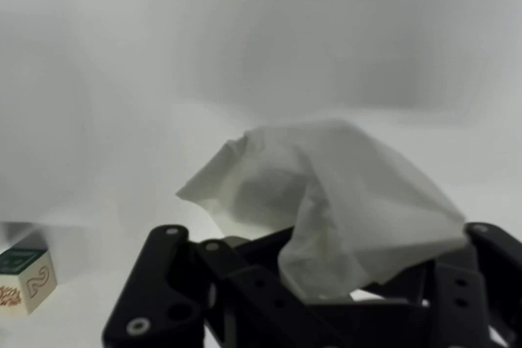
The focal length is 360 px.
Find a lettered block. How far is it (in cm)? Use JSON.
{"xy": [17, 281], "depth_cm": 22.3}
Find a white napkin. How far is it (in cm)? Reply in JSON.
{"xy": [360, 175], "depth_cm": 13.5}
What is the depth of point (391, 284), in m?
0.115
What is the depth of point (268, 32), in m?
0.184
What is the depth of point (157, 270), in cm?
10.3
